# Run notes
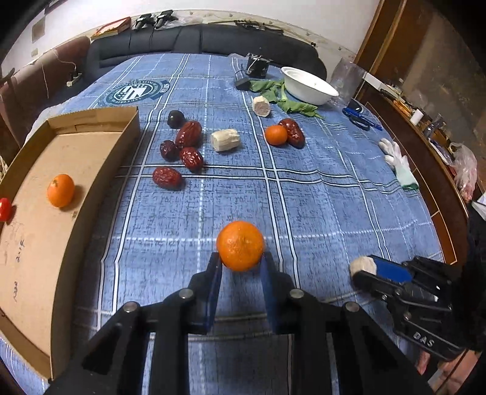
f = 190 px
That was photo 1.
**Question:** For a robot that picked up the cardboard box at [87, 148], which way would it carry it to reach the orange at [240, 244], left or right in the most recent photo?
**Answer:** right

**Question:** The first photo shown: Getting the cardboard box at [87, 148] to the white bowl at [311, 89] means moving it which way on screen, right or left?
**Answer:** right

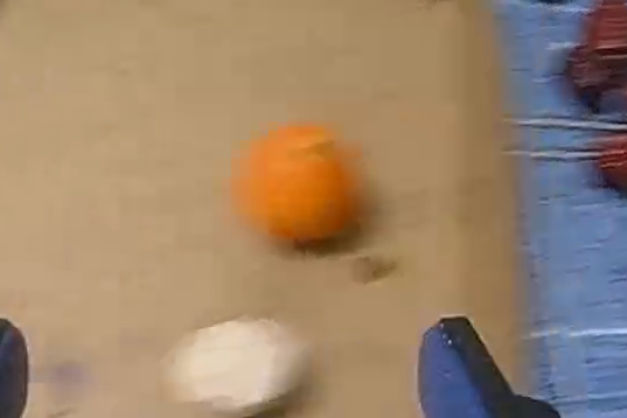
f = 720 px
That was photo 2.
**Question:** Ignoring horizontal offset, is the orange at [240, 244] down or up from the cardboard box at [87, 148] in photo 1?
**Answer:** down

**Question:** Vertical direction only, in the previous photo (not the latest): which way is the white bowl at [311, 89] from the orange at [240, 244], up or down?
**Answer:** up

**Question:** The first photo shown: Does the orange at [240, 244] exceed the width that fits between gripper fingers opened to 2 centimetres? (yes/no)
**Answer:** yes

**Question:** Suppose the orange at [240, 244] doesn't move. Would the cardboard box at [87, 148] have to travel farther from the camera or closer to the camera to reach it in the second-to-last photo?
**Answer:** closer

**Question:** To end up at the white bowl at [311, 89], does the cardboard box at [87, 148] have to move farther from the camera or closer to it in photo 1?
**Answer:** farther

